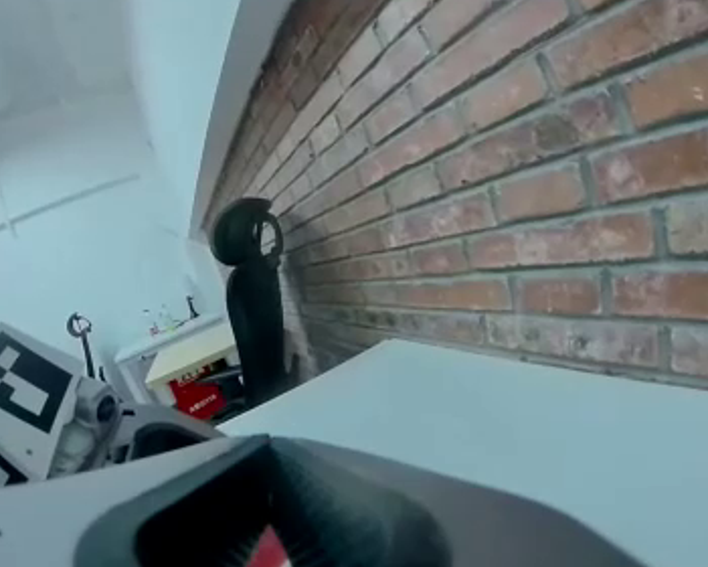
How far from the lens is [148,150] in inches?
78.74

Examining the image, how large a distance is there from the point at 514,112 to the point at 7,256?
2.725 m

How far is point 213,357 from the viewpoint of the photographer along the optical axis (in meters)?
1.079

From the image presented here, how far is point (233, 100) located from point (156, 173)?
1905mm

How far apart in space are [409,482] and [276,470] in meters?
0.046

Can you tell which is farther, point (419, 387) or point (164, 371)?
point (164, 371)

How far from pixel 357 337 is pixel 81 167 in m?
2.446

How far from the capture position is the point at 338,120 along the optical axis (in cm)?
53.5

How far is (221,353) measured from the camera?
1090 mm

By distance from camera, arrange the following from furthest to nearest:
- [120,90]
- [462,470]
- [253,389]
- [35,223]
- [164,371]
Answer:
[120,90]
[35,223]
[164,371]
[253,389]
[462,470]

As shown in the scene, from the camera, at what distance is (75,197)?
1630 millimetres

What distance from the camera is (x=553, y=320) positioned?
358 mm

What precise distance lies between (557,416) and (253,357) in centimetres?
57.4

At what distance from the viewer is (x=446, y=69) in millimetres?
342

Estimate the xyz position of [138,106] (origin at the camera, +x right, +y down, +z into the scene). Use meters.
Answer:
(-1.733, -1.538, 1.959)

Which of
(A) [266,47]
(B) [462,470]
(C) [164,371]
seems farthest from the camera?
(C) [164,371]

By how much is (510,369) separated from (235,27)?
70.1 cm

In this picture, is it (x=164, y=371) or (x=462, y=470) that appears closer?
(x=462, y=470)

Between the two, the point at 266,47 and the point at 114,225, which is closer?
the point at 266,47

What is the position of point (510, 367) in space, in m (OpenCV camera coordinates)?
(0.218, 0.112, 0.407)

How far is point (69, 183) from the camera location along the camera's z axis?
1.603m

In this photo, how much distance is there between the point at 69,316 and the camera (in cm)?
148.9

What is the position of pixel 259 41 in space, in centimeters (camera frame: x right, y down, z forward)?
(-16.3, -48.3, 49.6)
